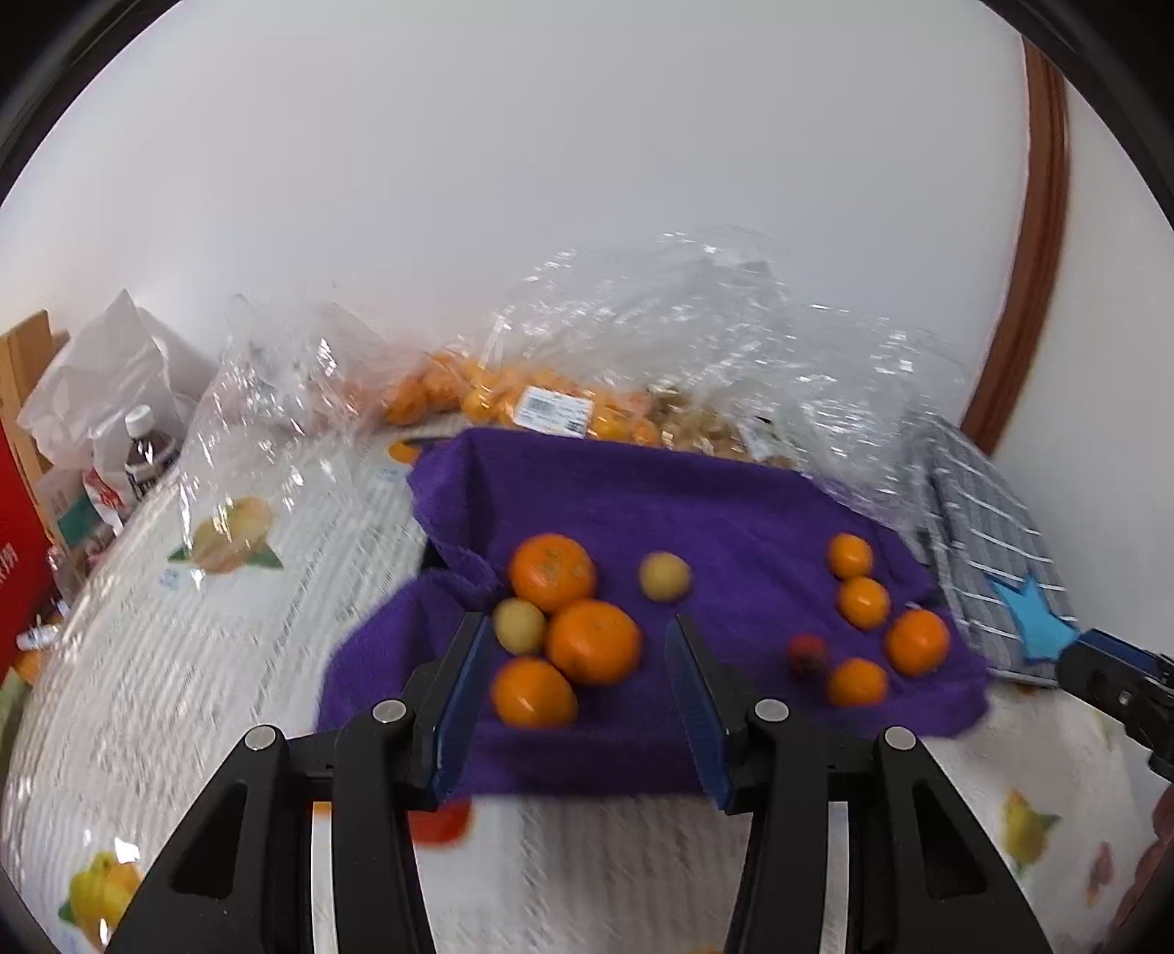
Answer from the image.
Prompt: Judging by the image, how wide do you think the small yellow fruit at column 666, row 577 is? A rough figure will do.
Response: approximately 3 cm

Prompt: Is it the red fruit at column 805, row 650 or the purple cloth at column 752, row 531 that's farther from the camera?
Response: the purple cloth

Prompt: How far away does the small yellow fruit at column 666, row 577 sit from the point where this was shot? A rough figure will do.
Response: approximately 23 cm

